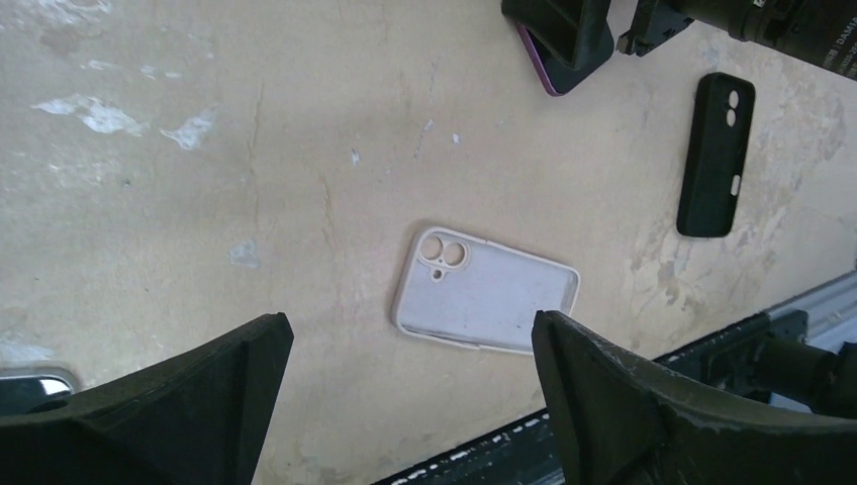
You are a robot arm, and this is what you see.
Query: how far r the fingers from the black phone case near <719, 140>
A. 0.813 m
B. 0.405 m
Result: B.
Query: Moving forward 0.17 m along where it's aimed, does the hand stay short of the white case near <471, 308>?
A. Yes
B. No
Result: B.
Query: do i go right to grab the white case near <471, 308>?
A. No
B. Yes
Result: B.
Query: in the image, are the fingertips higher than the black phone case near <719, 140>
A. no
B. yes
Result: A.
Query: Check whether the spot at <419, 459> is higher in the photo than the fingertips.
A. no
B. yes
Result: A.
